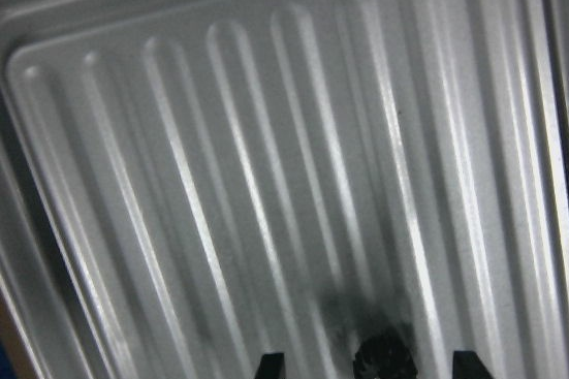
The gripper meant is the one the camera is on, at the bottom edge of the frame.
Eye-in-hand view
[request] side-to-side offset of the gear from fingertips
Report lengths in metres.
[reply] 0.006 meters right
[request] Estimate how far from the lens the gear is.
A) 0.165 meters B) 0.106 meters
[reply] A) 0.165 meters
